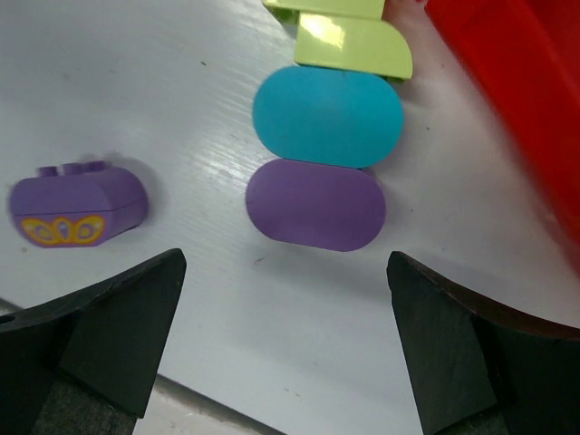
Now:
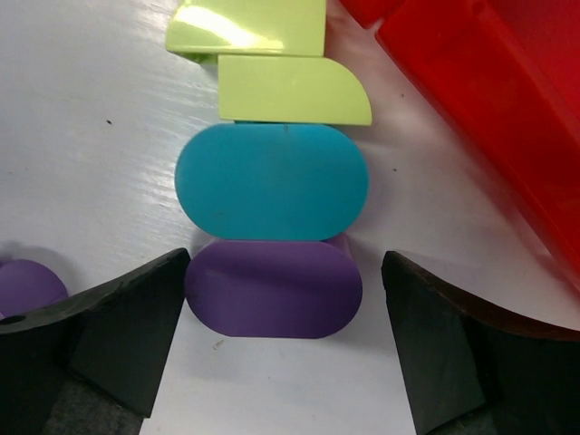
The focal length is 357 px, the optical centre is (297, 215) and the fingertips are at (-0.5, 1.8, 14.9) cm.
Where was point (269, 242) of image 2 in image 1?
[317, 165]
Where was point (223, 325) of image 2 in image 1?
[270, 227]
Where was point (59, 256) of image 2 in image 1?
[147, 168]
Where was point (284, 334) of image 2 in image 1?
[317, 243]
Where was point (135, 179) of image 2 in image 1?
[216, 111]
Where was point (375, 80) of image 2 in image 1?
[422, 49]
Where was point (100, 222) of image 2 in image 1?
[184, 145]
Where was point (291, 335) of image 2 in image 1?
[323, 245]
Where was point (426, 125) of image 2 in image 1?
[458, 93]
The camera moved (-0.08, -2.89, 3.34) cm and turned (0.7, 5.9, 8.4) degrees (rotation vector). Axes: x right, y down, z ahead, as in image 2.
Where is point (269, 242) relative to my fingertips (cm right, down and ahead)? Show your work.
In image 1: (317, 165)
Lens distortion: small
Corrected for the turn = (317, 165) rotated by (-0.7, -5.9, -8.4) degrees = (273, 170)
Parallax in y = 170 - 242 = -72 px
Pixels from centre = 170 - 215 = -45 px
Depth = (focal length × move down - pixels from centre × move ahead) / parallax = (357 × (-2.89) - (-45) × 3.34) / (-72) = (-1031.73 - (-150.3)) / (-72) = -881.43 / (-72) = 12.2 cm
Right of the camera = (x - centre x) × depth / focal length = (269 - 297) × 12.2 / 357 = -1.0 cm
Down from the camera = (y - centre y) × depth / focal length = (242 - 215) × 12.2 / 357 = 0.9 cm
Offset = (right, down, depth) - fingertips = (-1.0, 0.9, 12.2) - (-0.5, 1.8, 14.9) = (-0.5, -0.9, -2.7) cm
Is that point where the fingertips would close? no
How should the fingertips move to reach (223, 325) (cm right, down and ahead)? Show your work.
In image 1: (270, 227)
Lens distortion: small
Corrected for the turn = (270, 227) rotated by (-0.7, -5.9, -8.4) degrees = (235, 238)
Parallax in y = 238 - 325 = -87 px
Pixels from centre = 238 - 215 = 23 px
Depth = (focal length × move down - pixels from centre × move ahead) / parallax = (357 × (-2.89) - 23 × 3.34) / (-87) = (-1031.73 - 76.82) / (-87) = -1108.55 / (-87) = 12.7 cm
Right of the camera = (x - centre x) × depth / focal length = (223 - 297) × 12.7 / 357 = -2.6 cm
Down from the camera = (y - centre y) × depth / focal length = (325 - 215) × 12.7 / 357 = 3.9 cm
Offset = (right, down, depth) - fingertips = (-2.6, 3.9, 12.7) - (-0.5, 1.8, 14.9) = (-2.1, 2.1, -2.2) cm
Is that point where the fingertips would close? maybe
